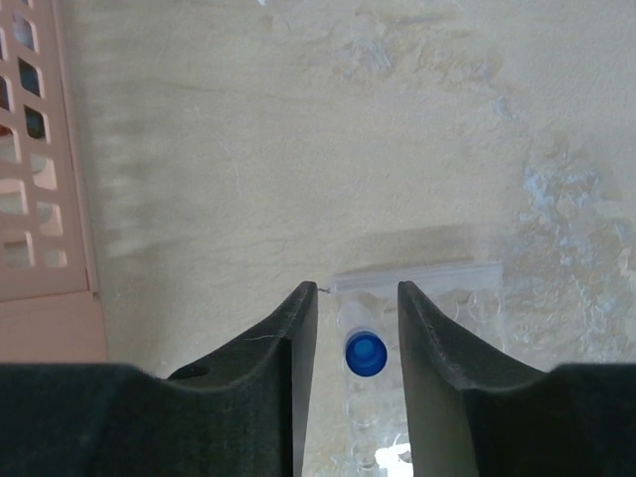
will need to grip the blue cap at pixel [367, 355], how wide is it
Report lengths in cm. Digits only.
1.3
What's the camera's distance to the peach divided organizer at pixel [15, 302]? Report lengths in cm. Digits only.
15.1
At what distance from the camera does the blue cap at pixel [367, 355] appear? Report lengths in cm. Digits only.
13.0
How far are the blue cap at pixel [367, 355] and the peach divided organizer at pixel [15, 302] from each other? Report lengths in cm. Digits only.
12.7
